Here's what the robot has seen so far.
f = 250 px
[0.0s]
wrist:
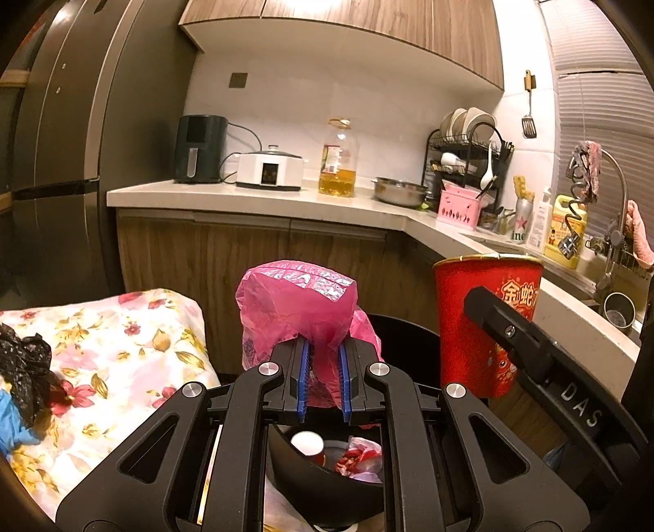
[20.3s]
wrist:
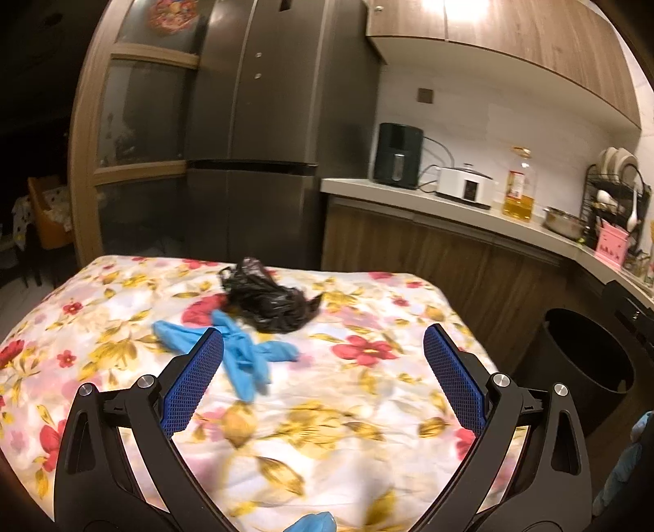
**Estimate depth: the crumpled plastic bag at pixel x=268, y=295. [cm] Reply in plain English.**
The camera is 29.4 cm from the crumpled plastic bag at pixel x=268, y=295.

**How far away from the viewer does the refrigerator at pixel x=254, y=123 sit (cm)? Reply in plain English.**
That's 79.2 cm.

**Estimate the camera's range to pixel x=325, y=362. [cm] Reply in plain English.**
Roughly 25.6 cm.

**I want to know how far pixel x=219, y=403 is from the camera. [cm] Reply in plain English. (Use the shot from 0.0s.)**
It's 6.8 cm away.

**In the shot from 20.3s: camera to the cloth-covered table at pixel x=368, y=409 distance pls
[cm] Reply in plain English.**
It's 19.7 cm away.

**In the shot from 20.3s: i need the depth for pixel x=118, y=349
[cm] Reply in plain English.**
Approximately 19.7 cm.

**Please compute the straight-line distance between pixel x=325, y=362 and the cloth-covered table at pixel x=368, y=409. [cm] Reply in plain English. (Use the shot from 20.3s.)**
Close to 7.6 cm.

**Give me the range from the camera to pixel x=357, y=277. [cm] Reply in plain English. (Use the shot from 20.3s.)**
I'd say 51.7 cm.

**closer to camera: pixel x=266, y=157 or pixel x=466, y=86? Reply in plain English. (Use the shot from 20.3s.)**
Pixel x=266, y=157, I think.

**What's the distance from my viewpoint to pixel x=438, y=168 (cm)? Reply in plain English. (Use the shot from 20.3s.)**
Depth: 98.7 cm.

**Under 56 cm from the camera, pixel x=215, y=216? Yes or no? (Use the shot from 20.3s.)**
No.

